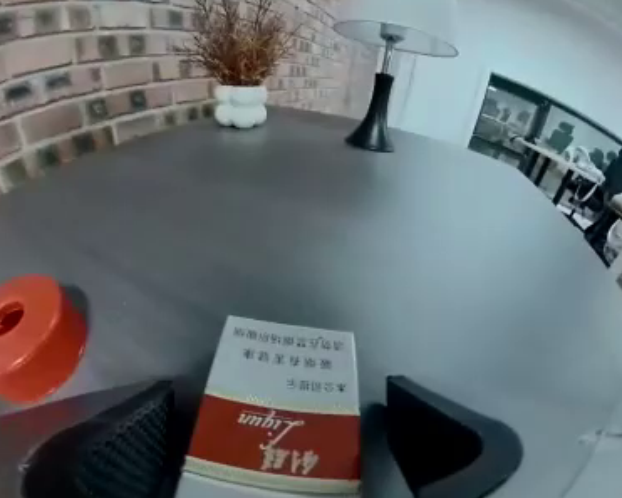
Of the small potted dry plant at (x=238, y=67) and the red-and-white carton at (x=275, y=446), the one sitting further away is the small potted dry plant.
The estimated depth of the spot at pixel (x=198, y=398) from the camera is 8.6 cm.
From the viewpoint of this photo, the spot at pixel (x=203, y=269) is 14.4 cm away.
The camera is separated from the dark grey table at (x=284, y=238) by 17.9 cm.
